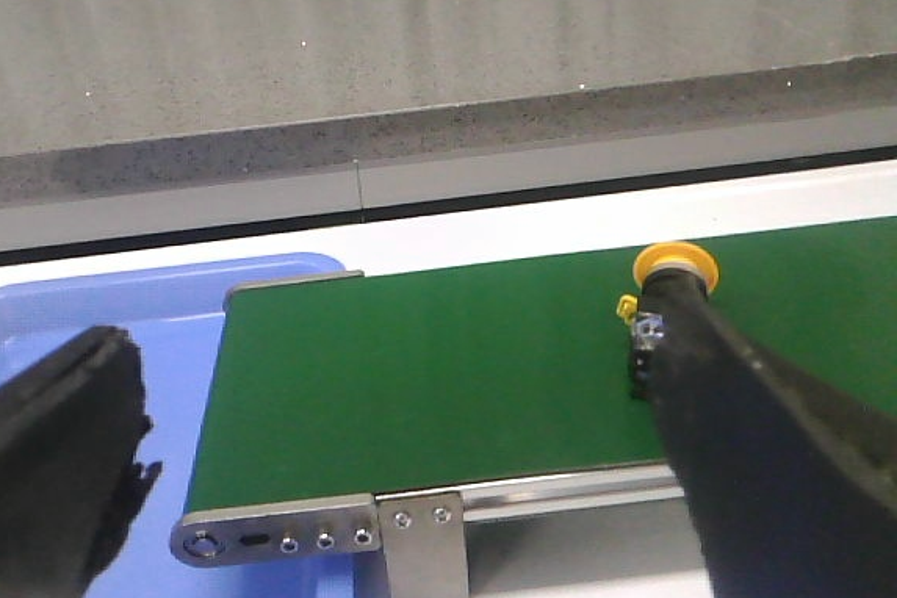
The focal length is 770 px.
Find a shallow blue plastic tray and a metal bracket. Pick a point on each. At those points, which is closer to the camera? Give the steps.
Shallow blue plastic tray: pixel (14, 324), depth ≈ 52.9 cm
Metal bracket: pixel (421, 528), depth ≈ 31.3 cm
Comparison: 31.3 < 52.9
Answer: metal bracket
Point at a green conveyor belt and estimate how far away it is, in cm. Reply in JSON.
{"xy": [446, 376], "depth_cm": 36.4}
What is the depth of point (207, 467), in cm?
32.9
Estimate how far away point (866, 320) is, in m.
0.370
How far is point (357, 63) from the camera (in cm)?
68.8
